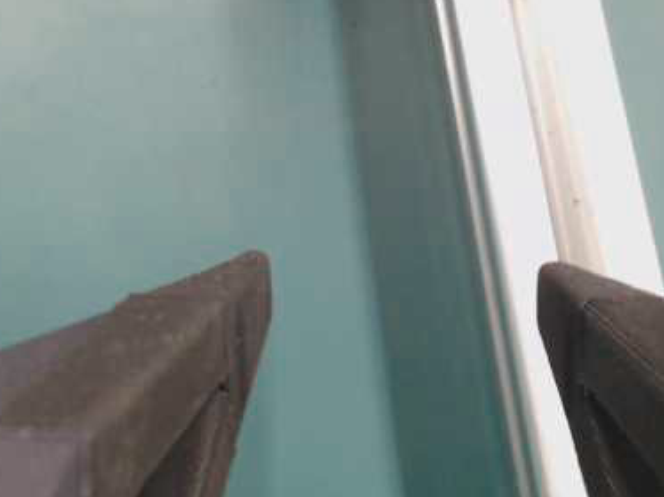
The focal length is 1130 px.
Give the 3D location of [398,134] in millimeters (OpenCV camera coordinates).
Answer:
(15, -25, 246)

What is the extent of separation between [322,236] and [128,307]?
100 millimetres

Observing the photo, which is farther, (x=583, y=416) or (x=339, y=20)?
(x=339, y=20)

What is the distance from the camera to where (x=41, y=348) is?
0.12 meters

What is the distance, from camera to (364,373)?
8.93 inches

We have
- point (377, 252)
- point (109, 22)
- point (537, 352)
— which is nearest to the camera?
point (537, 352)

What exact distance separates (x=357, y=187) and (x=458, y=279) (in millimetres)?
30

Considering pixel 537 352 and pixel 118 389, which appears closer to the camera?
pixel 118 389

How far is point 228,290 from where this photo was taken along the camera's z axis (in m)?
0.15

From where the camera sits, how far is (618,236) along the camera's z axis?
216 mm

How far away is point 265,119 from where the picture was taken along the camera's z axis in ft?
0.81

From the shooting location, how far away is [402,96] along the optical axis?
0.25 m

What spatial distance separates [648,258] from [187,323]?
4.45 inches

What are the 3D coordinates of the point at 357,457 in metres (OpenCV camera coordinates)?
(0.005, 0.041, 0.221)

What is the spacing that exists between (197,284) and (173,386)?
3.5 cm

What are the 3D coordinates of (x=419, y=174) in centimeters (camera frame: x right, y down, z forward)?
(1.9, -1.6, 24.3)

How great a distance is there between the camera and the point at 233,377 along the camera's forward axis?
146 millimetres

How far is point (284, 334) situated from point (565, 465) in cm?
6.2

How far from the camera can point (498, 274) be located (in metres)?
0.23

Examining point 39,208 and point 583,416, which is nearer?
point 583,416

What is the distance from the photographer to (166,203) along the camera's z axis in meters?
0.24

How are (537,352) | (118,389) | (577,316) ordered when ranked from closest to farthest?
(118,389) < (577,316) < (537,352)

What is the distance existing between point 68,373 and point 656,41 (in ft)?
0.60
